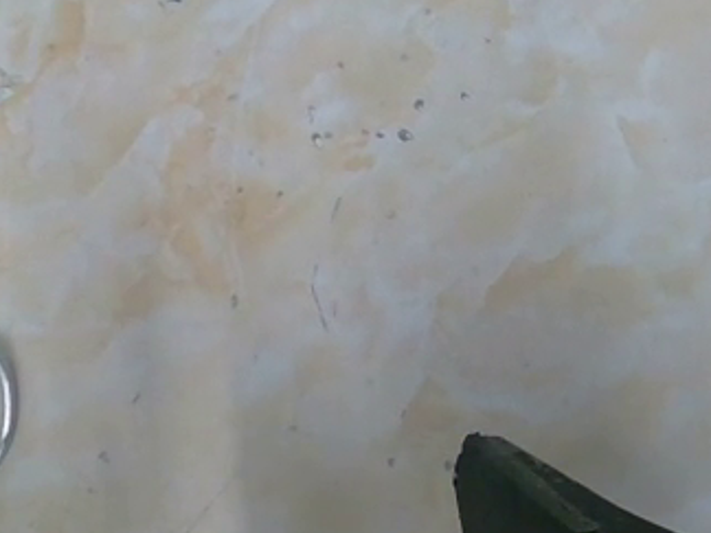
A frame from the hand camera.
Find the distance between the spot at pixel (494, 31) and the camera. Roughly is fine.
217 mm.
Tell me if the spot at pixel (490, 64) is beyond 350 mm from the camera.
No.
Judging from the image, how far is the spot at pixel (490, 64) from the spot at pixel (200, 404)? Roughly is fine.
101 mm.
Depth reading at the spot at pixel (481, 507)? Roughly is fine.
139 mm.
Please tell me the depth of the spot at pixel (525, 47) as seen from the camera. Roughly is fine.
214 mm.
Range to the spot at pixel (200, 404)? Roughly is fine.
220 mm.
